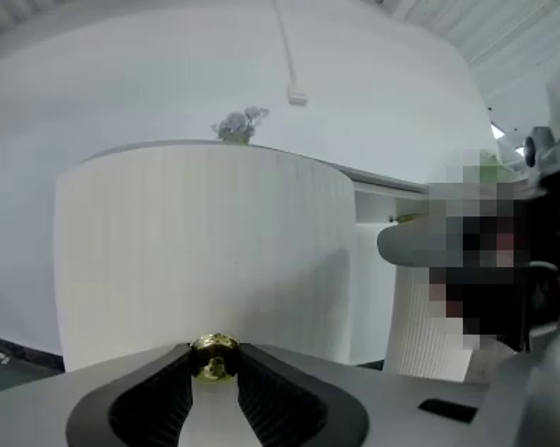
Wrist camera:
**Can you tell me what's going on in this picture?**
A gripper with black fingers is at a round knob on a pale cabinet-like piece of furniture, with a white wall behind it and a partly pixelated area on the right.

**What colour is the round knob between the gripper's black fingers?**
Shiny gold

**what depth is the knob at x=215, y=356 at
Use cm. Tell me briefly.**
9.0 cm, roughly.

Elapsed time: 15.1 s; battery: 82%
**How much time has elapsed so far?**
15.1 s

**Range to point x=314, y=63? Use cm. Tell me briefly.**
That's 104.5 cm.

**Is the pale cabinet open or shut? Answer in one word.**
Open

